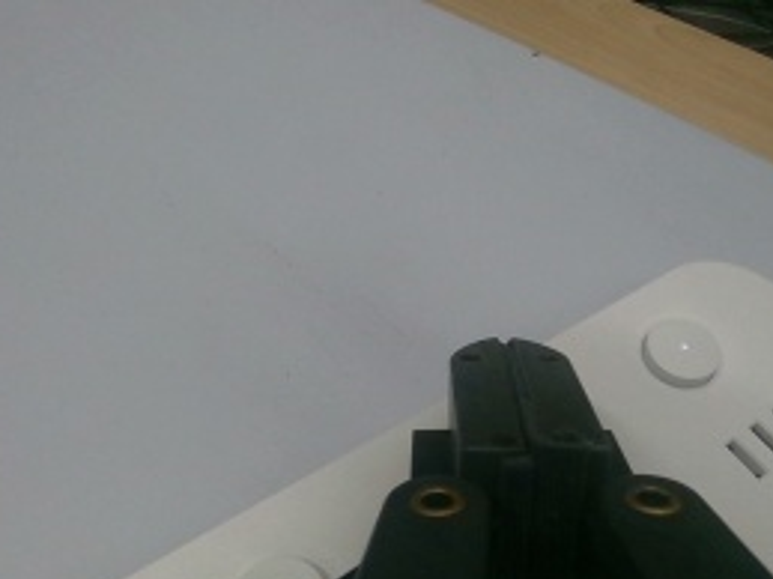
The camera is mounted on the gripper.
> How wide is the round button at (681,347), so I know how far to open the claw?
1.5 centimeters.
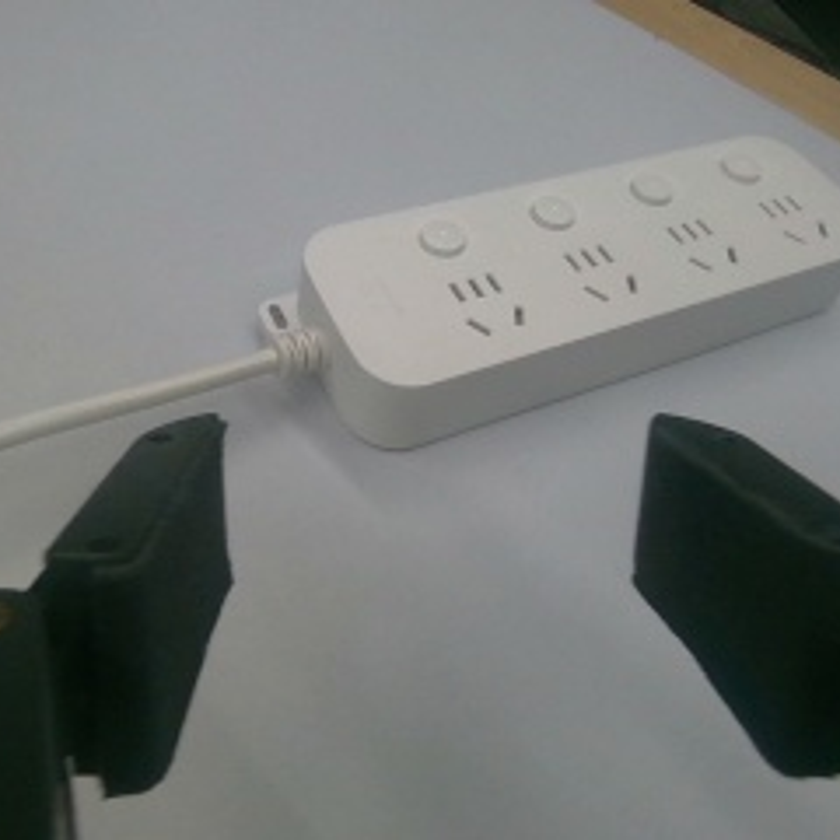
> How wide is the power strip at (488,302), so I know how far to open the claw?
7.0 centimeters.
